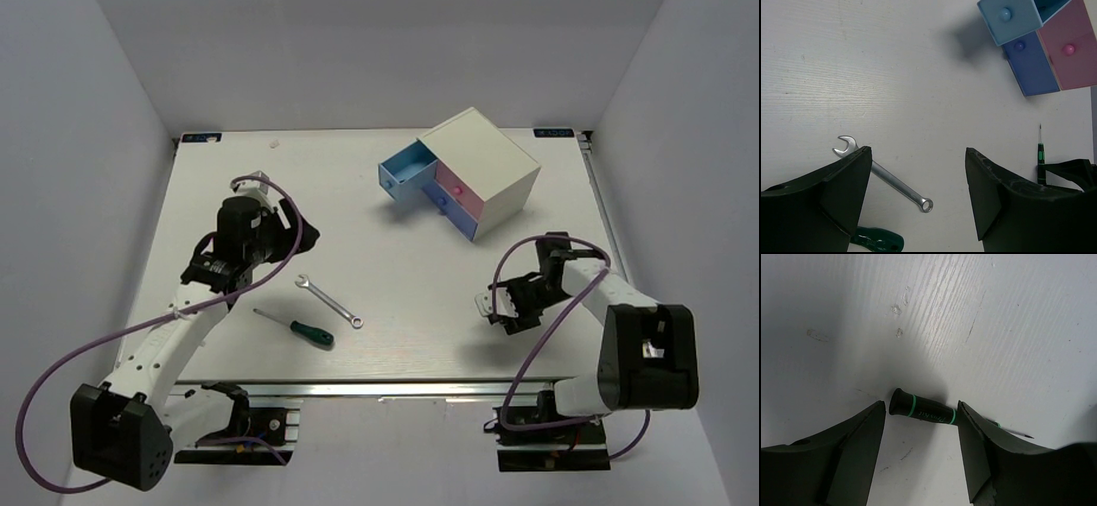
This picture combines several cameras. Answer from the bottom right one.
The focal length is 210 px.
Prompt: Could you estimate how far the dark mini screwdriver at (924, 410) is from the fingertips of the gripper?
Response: 4 millimetres

